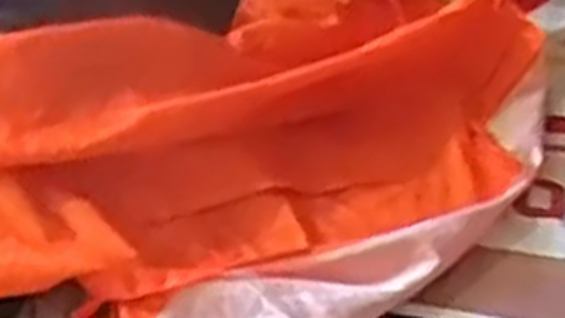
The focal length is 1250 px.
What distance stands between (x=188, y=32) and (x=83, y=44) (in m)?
0.11

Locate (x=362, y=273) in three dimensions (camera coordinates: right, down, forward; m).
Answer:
(0.072, 0.102, 1.120)

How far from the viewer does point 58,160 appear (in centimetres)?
115.1

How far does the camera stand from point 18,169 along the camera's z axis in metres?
1.16

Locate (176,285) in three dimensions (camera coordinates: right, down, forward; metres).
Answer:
(-0.093, 0.110, 1.090)

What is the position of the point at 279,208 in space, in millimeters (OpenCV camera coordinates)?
(-2, 46, 1181)

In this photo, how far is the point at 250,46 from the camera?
1.30 metres

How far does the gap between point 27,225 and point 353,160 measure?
312mm

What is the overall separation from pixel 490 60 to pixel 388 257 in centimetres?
24.9

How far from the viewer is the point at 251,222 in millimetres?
1171

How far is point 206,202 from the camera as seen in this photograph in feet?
3.86

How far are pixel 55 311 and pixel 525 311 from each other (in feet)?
1.37

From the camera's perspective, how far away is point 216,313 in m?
1.09

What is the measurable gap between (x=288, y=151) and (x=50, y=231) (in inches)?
9.10

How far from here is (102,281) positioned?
1.09m

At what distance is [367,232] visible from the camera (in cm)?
118.3

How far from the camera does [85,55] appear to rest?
121.8cm

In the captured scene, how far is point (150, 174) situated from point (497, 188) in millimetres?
338
